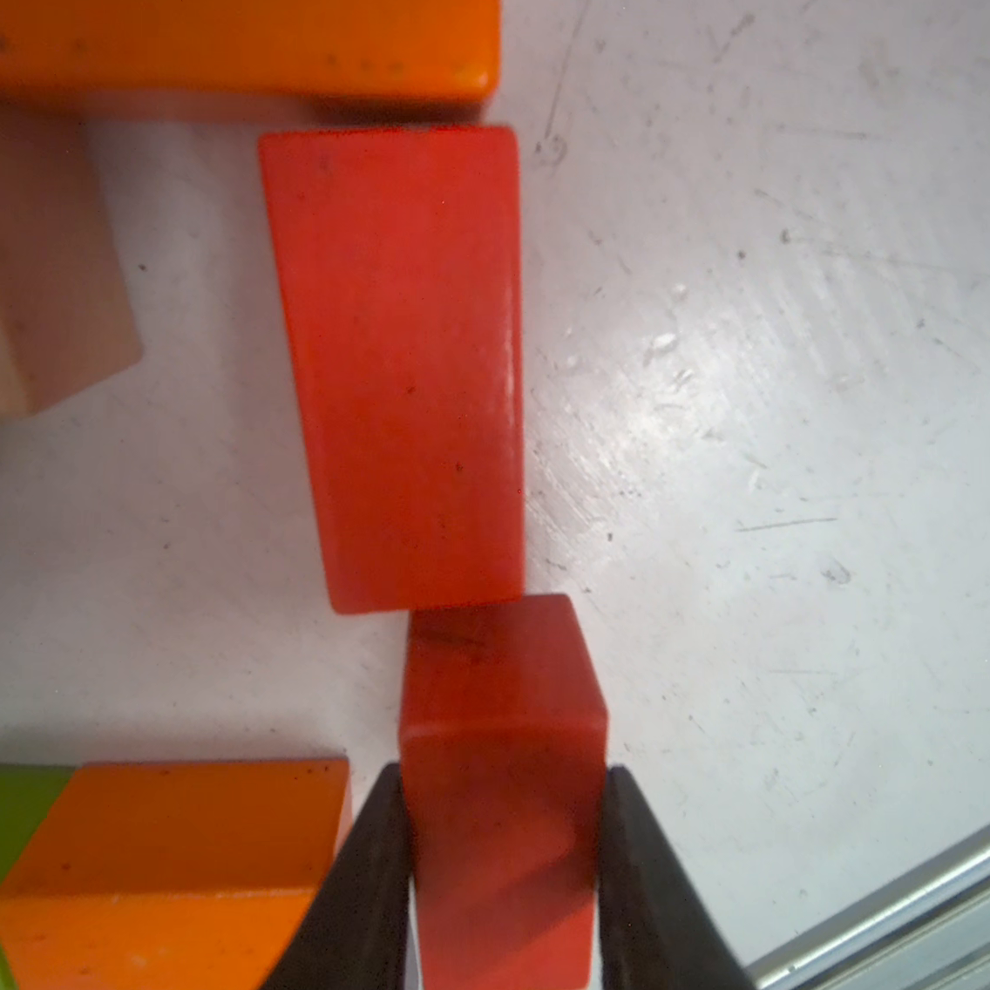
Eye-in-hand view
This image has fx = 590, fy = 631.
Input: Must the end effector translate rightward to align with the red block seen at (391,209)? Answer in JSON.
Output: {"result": false}
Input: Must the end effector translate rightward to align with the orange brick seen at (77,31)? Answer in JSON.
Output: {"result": false}
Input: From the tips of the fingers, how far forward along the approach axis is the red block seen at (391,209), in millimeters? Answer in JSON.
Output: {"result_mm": 11}
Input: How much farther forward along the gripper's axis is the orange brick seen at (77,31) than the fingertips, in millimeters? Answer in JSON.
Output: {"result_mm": 10}
